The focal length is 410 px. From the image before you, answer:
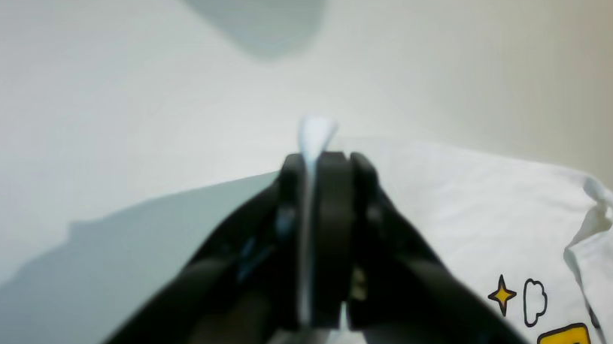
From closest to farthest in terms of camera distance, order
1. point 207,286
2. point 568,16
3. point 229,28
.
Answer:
point 207,286, point 229,28, point 568,16

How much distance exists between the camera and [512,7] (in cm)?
37.4

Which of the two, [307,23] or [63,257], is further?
[307,23]

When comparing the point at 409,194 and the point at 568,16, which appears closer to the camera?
the point at 409,194

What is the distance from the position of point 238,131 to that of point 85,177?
0.08 meters

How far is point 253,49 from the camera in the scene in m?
0.26

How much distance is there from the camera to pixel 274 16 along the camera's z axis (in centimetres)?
27.0

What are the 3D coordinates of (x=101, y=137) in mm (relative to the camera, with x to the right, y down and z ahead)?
(-102, -17, 213)

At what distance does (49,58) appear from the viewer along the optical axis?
0.690ft

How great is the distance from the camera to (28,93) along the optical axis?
0.667 feet

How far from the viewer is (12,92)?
0.20m

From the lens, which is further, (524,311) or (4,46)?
(524,311)

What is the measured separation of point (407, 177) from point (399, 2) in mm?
135

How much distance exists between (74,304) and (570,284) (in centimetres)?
36.6

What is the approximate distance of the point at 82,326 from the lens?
0.19m

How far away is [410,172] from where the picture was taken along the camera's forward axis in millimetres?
289

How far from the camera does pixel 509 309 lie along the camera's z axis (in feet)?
0.98

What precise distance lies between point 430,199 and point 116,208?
7.97 inches

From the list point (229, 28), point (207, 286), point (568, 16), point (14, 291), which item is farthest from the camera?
point (568, 16)

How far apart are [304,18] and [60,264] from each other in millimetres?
203

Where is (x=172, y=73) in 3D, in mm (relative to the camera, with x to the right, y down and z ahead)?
(-73, -53, 235)

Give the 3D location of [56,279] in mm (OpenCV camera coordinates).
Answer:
(-116, 51, 192)

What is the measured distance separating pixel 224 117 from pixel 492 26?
0.839ft
